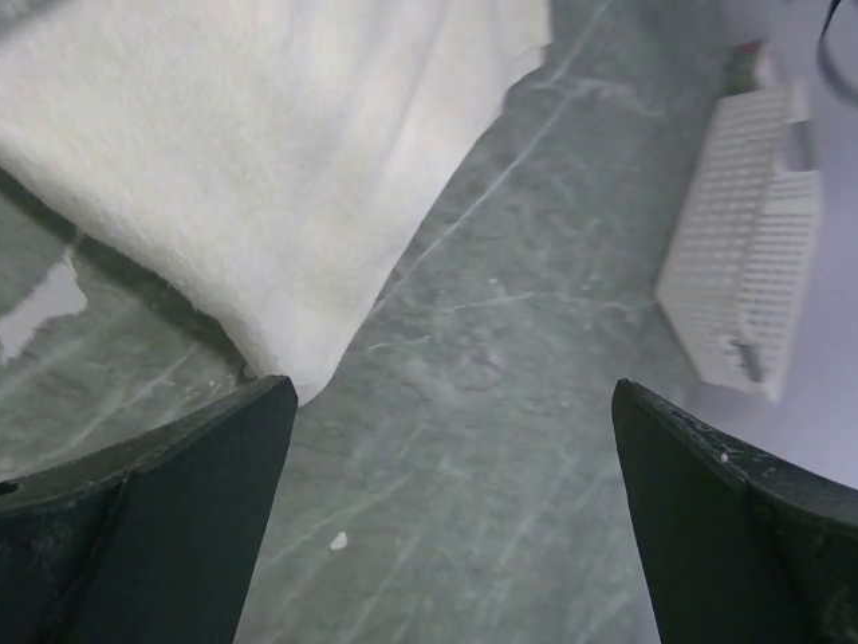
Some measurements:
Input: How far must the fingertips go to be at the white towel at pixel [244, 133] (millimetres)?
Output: I estimate 142 millimetres.
